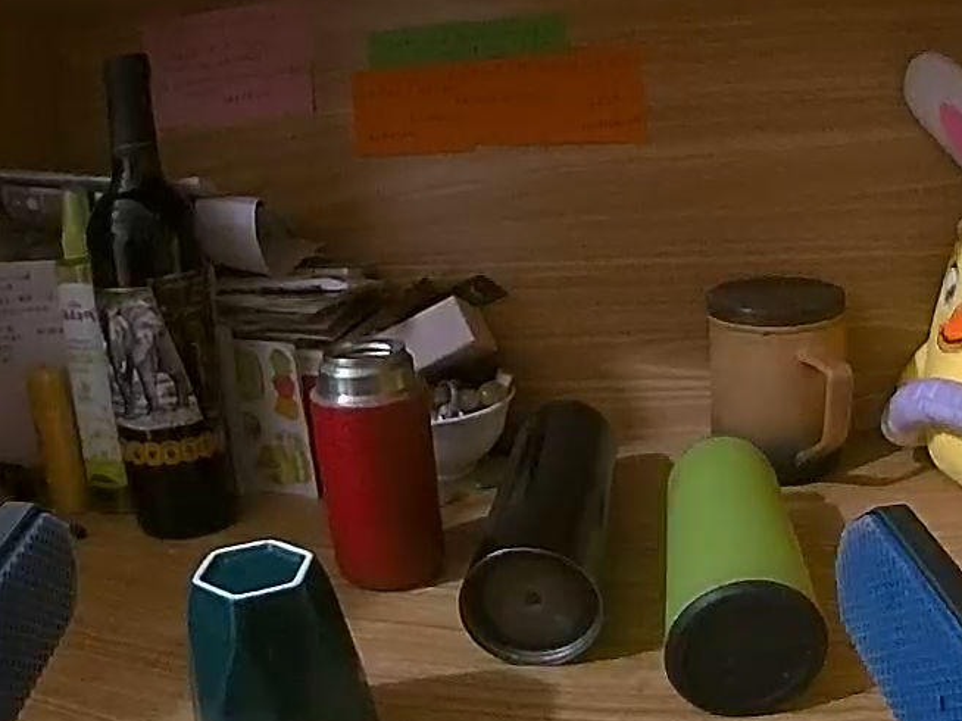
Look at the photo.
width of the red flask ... 6 cm
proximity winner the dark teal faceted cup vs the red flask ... the dark teal faceted cup
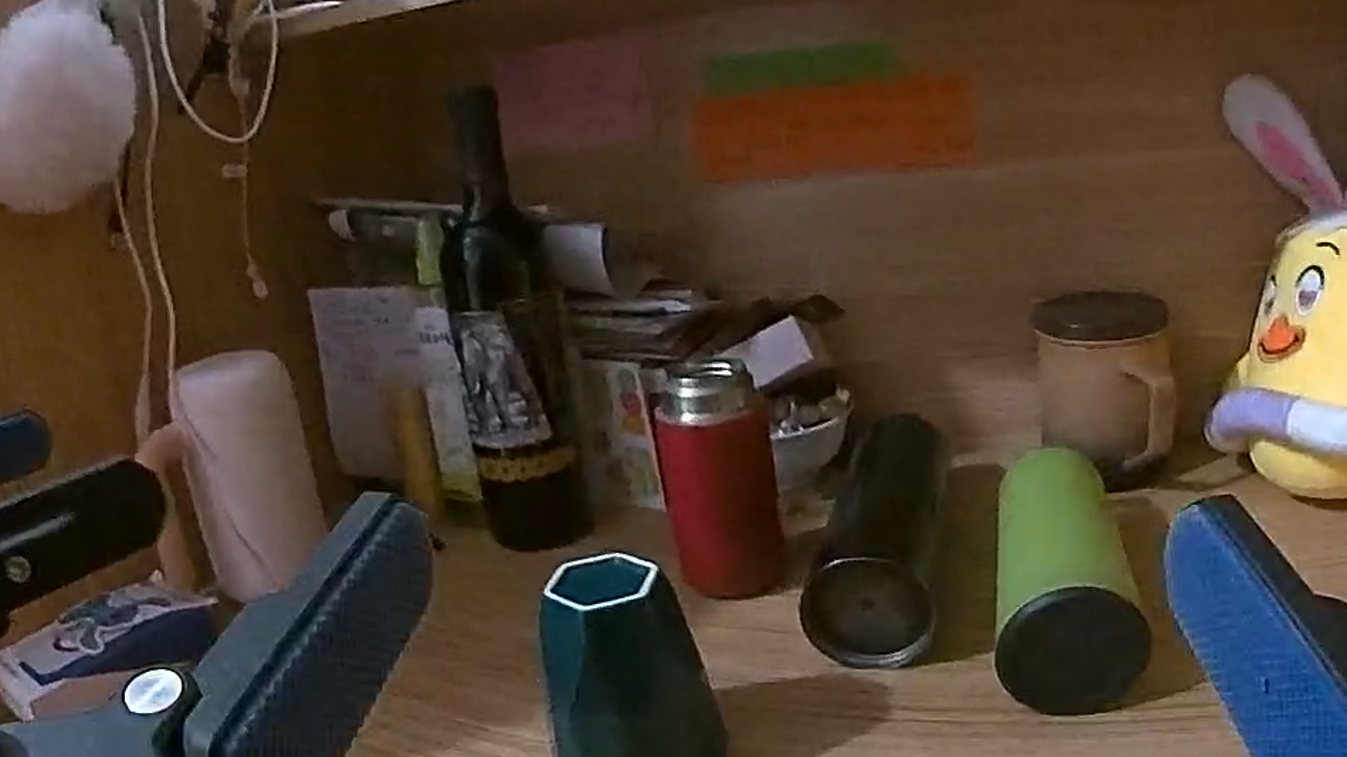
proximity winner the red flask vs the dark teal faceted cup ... the dark teal faceted cup
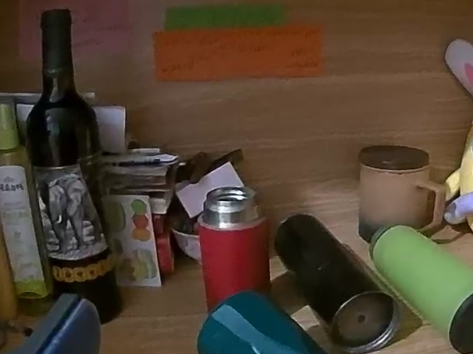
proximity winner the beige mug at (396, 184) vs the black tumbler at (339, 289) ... the black tumbler
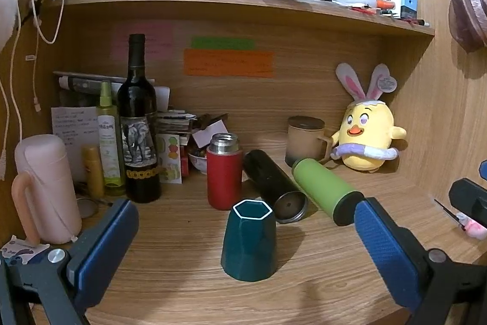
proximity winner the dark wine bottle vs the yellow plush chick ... the dark wine bottle
